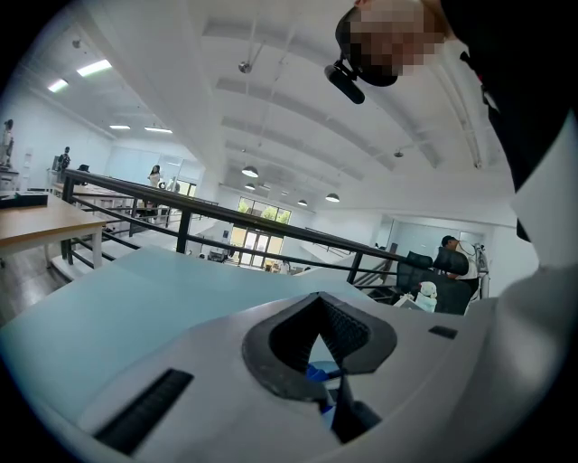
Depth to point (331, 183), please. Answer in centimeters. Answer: About 588.3 cm.
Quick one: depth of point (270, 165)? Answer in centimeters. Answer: About 601.4 cm.
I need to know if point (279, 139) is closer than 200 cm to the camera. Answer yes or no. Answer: No.
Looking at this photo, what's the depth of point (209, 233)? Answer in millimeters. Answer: About 6404 mm.
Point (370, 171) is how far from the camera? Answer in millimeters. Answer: About 4477 mm.
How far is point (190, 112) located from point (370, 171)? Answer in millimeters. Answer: About 5933 mm.
